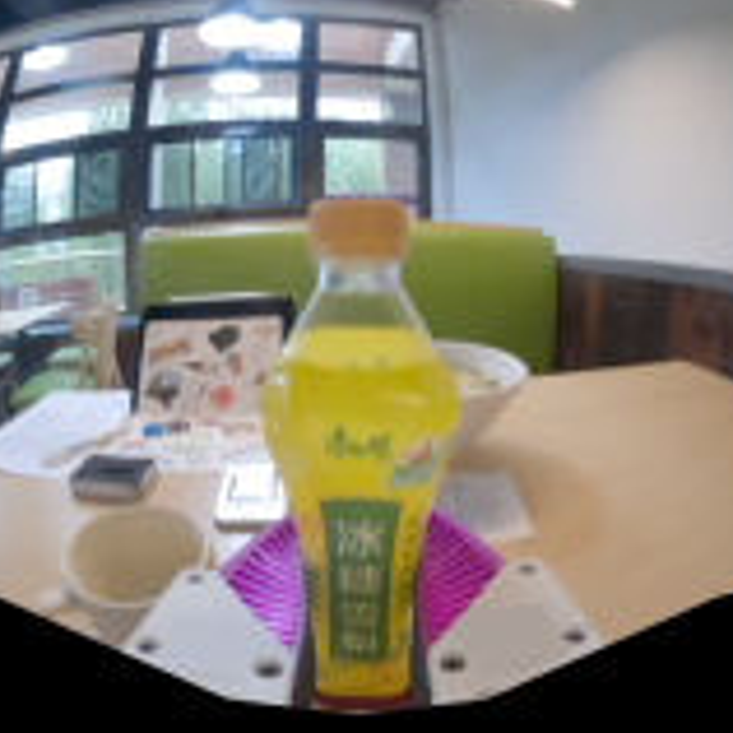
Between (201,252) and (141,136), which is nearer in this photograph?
(201,252)

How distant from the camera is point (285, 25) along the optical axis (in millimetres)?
2365

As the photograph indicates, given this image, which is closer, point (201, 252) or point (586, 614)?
point (586, 614)

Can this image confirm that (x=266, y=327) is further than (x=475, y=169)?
No

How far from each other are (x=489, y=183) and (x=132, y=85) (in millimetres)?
2772

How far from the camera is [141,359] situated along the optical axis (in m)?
0.539

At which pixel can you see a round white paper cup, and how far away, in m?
(127, 568), 0.192 m

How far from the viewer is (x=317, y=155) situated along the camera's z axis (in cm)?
281.8

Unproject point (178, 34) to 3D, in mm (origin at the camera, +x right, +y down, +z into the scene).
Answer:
(-1507, -2636, 2116)

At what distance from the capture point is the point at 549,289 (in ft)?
4.138

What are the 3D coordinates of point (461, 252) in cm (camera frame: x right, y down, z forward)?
(29.1, -34.4, 117.9)

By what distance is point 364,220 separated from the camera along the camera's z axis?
8.8cm

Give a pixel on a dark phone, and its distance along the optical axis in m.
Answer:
[113,475], 0.324 m

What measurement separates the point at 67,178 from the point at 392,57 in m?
2.827

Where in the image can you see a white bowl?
[470,382]

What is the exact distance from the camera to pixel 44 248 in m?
2.293

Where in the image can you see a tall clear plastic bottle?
(354, 456)

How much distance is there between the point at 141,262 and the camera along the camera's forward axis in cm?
102.5

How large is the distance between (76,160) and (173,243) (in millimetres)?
2356

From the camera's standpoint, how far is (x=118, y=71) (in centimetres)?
202.2

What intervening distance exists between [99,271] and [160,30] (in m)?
2.060

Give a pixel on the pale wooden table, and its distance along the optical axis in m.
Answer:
[675, 480], 0.318 m
